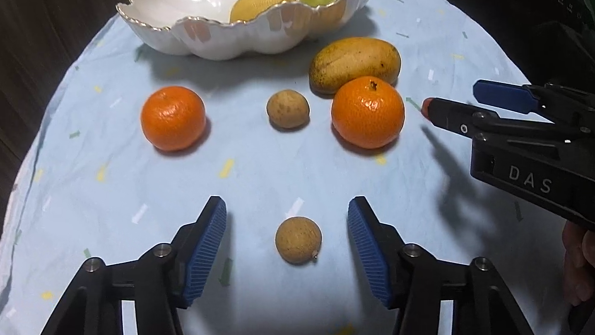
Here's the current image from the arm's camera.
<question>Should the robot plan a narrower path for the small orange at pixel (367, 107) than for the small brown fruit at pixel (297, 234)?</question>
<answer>No.</answer>
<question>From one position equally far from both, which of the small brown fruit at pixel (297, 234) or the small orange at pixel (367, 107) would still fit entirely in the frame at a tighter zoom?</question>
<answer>The small brown fruit.</answer>
